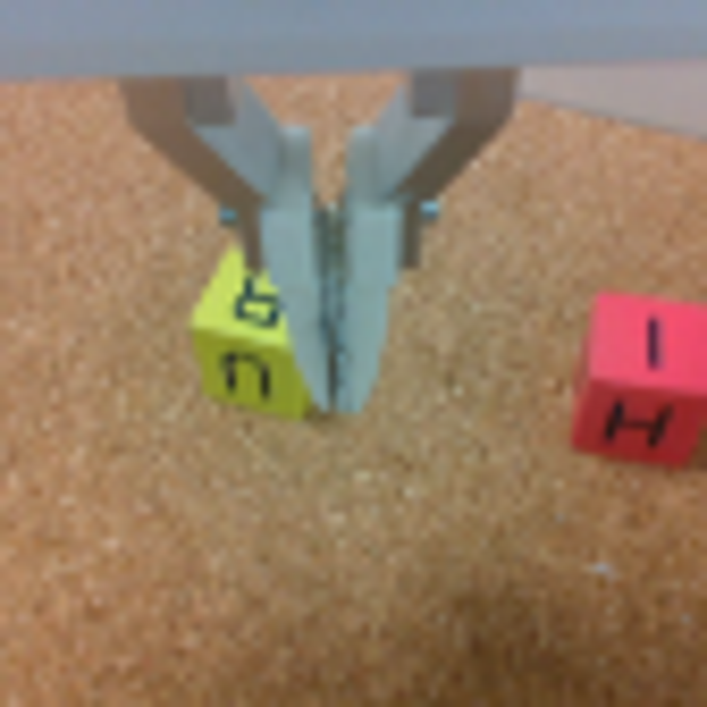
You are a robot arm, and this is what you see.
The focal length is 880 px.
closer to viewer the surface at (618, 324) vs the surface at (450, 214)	the surface at (618, 324)
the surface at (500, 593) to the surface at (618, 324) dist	3.3 inches
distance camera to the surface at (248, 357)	10.2 inches
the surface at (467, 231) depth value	13.0 inches
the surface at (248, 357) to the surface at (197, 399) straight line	1.2 inches
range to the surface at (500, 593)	9.4 inches
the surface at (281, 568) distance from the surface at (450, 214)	6.1 inches
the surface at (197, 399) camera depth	11.0 inches
